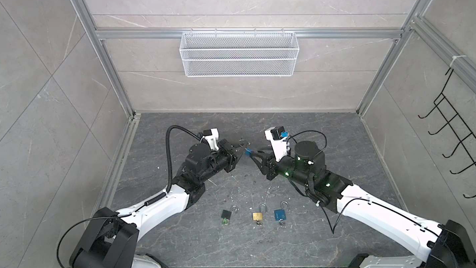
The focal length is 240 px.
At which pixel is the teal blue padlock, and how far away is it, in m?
(280, 214), 0.887 m
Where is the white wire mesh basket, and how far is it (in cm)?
(199, 58), 95.6 cm
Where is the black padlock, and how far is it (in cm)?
(226, 215), 88.3 cm
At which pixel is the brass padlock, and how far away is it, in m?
(258, 215), 0.896 m
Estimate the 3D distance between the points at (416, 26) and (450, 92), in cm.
27.4
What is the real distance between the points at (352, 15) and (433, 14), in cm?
26.0
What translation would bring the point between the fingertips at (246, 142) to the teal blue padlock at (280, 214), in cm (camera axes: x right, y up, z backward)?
12.7, -26.4, -9.3
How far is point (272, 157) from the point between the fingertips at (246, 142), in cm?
13.3
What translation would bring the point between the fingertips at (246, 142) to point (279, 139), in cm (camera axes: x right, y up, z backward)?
8.1, 1.6, 14.7
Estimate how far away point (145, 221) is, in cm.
48.1
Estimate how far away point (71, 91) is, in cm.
82.3
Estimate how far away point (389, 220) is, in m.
0.475
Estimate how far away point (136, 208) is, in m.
0.499
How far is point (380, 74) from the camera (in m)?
1.078
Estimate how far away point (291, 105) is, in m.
1.240
